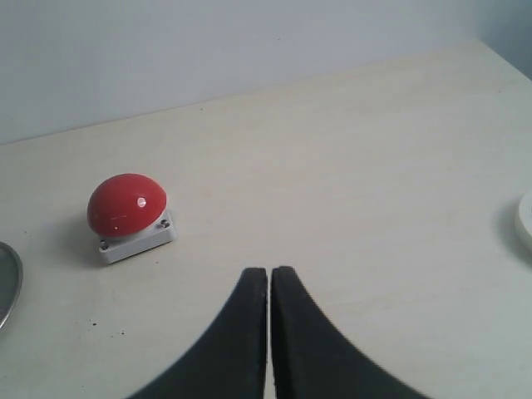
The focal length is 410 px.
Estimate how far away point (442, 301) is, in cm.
37.2
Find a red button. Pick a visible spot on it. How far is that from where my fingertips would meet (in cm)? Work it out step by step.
Where the fingertips would meet: pixel (270, 298), depth ≈ 12.0 cm
Red button: pixel (128, 201), depth ≈ 44.5 cm
Ahead = object depth - fingertip depth = 44.5 - 12.0 = 32.5 cm
Right of the fingertips ≈ -14.9 cm
Down from the fingertips ≈ -1.4 cm
Straight-line distance = √(ahead² + right² + down²) = √(32.5² + (-14.9)² + (-1.4)²) = 35.8 cm
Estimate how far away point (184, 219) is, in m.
0.505
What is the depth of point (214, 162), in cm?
58.0
